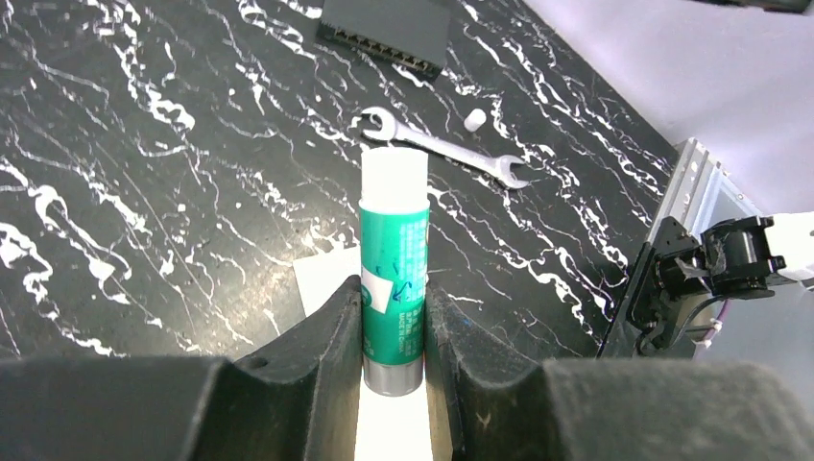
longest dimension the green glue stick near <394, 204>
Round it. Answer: Somewhere around 0.07 m.
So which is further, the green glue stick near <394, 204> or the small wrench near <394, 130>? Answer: The small wrench is the farther one.
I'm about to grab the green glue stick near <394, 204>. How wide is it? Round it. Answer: The green glue stick near <394, 204>: about 0.02 m.
